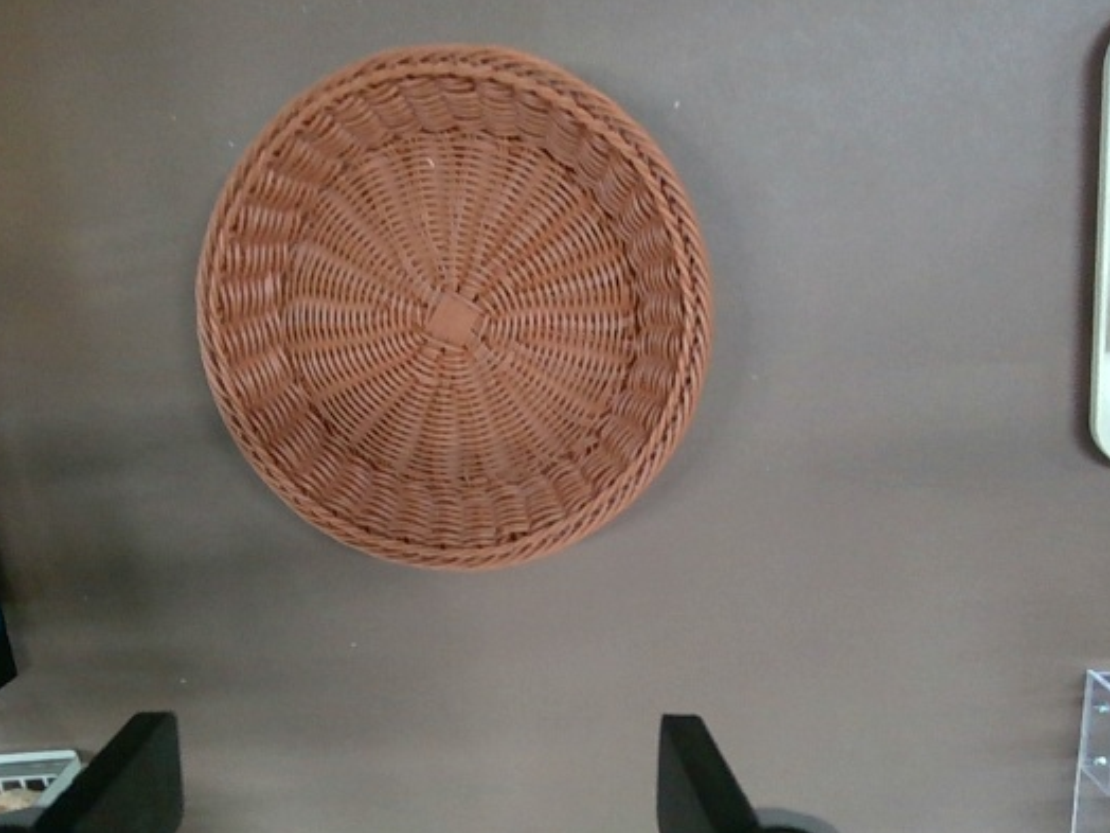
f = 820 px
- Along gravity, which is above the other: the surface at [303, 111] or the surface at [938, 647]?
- the surface at [303, 111]
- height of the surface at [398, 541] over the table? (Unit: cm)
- around 5.0cm
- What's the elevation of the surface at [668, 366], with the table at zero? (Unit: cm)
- around 4.7cm
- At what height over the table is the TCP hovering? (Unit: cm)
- around 37.7cm
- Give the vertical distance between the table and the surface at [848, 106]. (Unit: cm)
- around 0.0cm
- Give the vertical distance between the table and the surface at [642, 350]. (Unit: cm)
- around 2.2cm
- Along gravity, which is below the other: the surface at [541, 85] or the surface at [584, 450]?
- the surface at [584, 450]
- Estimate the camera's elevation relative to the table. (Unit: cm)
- around 51.8cm
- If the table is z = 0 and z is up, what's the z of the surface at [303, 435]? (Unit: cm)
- around 2.4cm
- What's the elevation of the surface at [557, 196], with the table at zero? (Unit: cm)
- around 1.7cm
